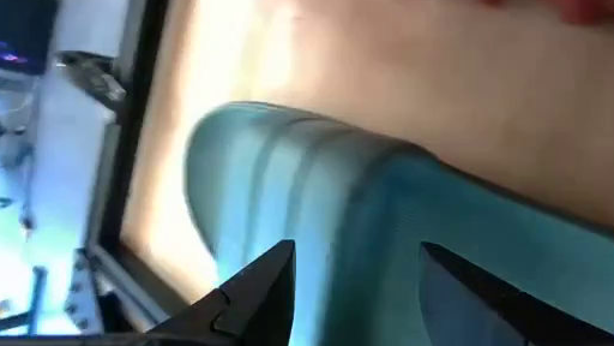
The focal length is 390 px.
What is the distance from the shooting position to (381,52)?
0.170m

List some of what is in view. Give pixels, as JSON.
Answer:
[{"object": "slide", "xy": [337, 202]}]

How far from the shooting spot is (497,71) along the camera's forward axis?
142mm

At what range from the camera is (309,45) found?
19.3cm

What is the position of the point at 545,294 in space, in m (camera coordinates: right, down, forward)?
(0.082, 0.042, 0.126)

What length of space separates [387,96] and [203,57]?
125 millimetres

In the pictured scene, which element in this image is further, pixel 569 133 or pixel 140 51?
pixel 140 51

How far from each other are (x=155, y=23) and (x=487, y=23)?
21.4 centimetres

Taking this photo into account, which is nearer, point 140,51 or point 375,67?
point 375,67

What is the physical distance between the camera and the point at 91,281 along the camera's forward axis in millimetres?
306

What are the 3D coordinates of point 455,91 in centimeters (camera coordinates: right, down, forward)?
(5.9, -3.2, 15.2)

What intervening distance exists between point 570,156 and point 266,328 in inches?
4.68

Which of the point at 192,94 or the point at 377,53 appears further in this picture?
the point at 192,94

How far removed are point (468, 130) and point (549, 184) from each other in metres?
0.035

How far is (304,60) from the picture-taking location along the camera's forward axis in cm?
19.6

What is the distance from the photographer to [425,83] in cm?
15.9

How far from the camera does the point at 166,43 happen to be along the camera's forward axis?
0.262 meters

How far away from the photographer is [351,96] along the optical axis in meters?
0.180
